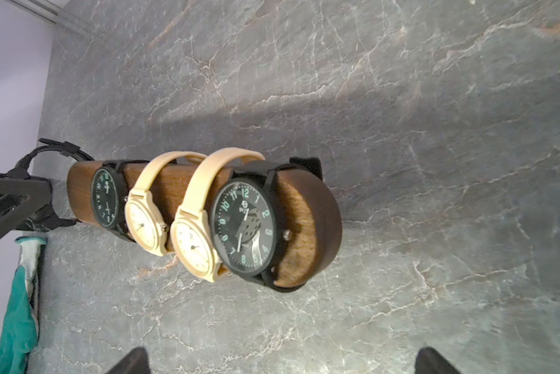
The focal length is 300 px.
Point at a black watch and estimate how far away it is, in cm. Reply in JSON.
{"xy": [108, 192], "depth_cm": 20.2}
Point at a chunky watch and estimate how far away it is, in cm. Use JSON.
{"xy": [191, 228], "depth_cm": 14.7}
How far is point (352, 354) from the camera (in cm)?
18.4
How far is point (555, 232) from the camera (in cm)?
13.8
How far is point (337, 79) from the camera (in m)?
0.215
